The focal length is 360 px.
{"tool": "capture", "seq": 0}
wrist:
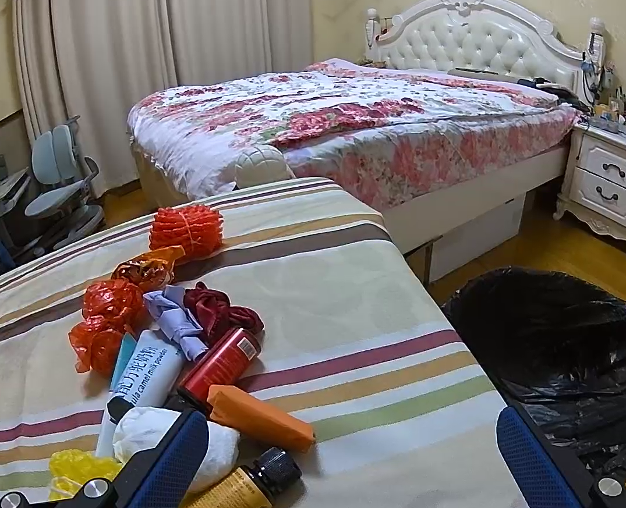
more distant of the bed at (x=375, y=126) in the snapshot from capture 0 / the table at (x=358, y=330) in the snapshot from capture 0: the bed
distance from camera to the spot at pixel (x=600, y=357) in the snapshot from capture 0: 31.1 cm
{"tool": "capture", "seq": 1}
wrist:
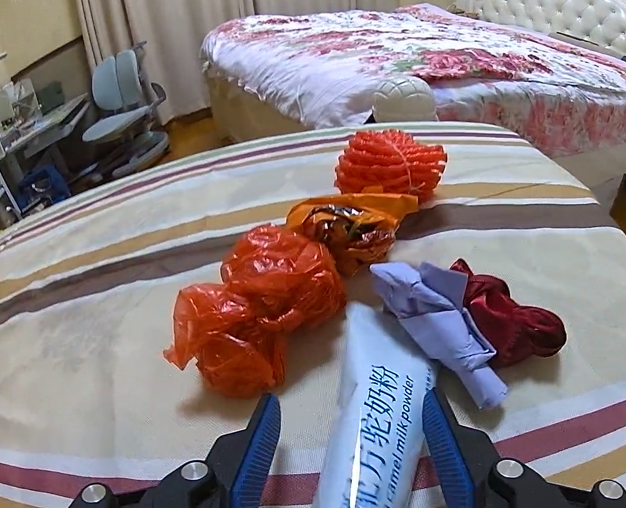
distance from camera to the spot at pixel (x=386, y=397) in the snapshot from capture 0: 17.9 cm
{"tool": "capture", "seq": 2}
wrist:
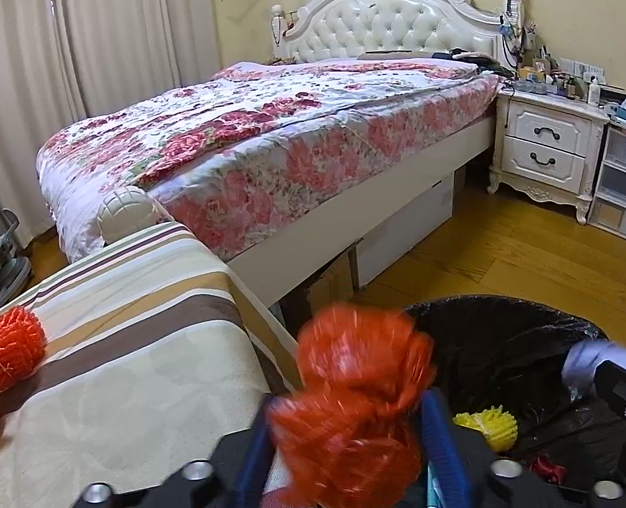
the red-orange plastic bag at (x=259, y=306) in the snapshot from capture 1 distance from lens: 13.6 cm
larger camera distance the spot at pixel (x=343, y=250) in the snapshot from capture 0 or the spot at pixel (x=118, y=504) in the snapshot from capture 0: the spot at pixel (x=343, y=250) in the snapshot from capture 0
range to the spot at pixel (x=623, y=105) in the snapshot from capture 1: 72.8 cm
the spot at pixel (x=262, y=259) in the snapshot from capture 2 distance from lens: 75.1 cm
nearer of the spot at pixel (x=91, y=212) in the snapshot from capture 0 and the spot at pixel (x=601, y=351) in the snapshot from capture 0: the spot at pixel (x=601, y=351) in the snapshot from capture 0
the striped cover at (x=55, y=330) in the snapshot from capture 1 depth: 19.0 cm
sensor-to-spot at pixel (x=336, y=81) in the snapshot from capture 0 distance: 173.2 cm
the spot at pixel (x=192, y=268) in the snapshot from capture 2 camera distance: 28.0 cm
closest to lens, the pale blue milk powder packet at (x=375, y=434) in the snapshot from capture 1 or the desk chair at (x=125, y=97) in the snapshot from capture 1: the pale blue milk powder packet
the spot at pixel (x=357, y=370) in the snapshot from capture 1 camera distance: 11.9 cm
